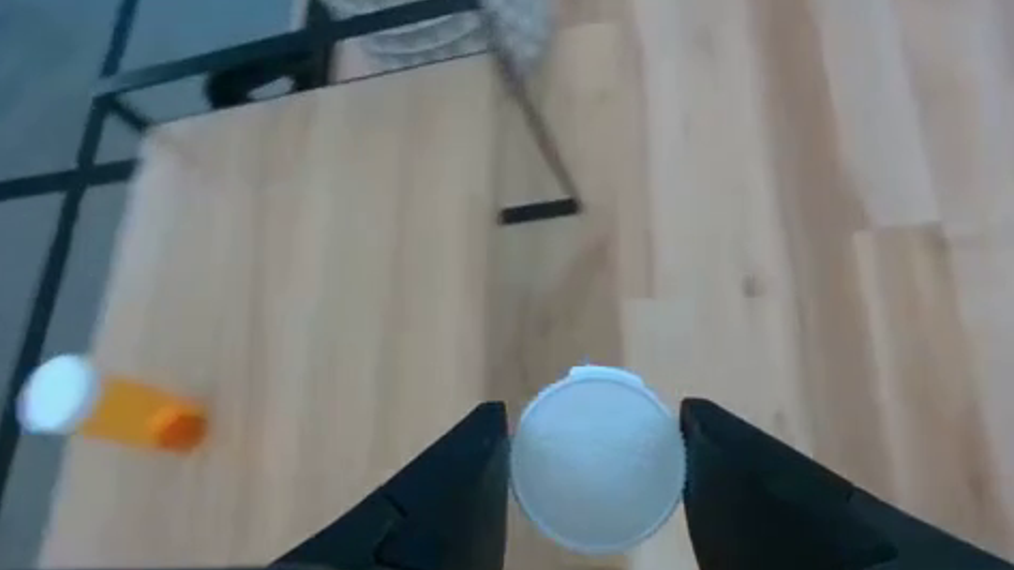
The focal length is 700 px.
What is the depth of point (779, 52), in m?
0.435
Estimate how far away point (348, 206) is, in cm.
30.4
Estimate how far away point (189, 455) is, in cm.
28.3
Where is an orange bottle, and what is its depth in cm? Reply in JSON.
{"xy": [118, 410], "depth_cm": 24.8}
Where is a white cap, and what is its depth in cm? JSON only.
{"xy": [599, 457], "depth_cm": 10.0}
